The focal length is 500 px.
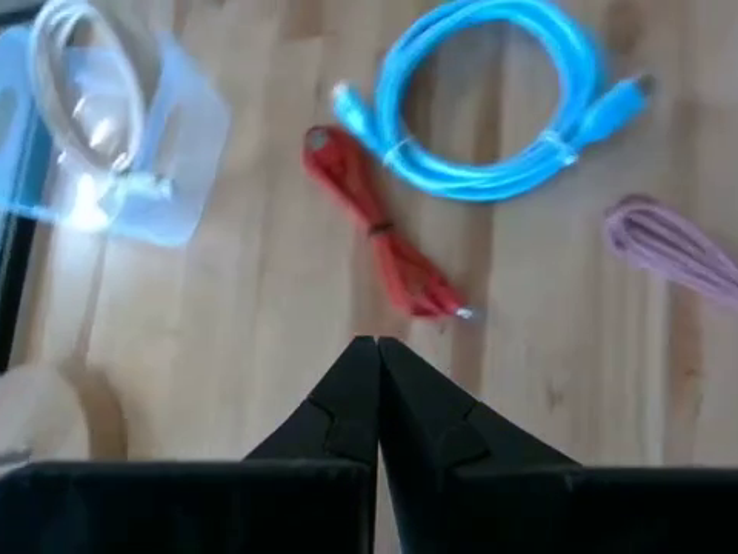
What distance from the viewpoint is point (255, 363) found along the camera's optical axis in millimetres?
340

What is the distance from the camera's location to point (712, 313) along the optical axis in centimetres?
26.2

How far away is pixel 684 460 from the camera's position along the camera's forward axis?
0.25m

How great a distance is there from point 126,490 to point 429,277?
0.27 meters

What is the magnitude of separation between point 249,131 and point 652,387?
1.019 feet

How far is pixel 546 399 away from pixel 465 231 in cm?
10.6

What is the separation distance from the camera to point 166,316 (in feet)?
1.22

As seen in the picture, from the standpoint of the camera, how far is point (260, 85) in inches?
15.00

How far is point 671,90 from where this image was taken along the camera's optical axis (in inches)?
11.27

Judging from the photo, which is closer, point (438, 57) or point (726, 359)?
point (726, 359)

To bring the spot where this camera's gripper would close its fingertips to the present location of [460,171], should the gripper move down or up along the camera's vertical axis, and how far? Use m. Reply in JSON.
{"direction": "up", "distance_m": 0.081}

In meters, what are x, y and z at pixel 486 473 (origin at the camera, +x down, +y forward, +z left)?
(0.021, 0.055, -0.013)

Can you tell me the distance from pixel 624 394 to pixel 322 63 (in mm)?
292

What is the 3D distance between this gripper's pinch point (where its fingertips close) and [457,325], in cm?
19.8

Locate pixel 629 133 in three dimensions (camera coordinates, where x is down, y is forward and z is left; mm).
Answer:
(-80, 289, -145)

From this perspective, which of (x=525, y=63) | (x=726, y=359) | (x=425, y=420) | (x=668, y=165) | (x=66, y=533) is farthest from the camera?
(x=525, y=63)

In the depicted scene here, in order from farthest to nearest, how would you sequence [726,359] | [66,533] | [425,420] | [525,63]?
[525,63], [726,359], [425,420], [66,533]

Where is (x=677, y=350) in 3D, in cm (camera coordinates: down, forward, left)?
(3.7, 26.3, -15.5)

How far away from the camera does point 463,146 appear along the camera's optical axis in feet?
1.05

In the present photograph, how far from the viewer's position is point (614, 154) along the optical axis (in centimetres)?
29.0

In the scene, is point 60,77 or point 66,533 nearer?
point 66,533

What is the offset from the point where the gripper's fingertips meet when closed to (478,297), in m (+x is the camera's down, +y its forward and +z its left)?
(-0.008, 0.190, -0.063)

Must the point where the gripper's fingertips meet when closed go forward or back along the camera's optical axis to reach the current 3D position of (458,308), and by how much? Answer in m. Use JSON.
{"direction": "forward", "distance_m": 0.178}

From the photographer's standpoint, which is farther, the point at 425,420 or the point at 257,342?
the point at 257,342

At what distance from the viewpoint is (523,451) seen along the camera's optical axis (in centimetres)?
6.2

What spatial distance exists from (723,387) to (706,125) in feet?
0.45

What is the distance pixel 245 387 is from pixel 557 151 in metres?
0.24
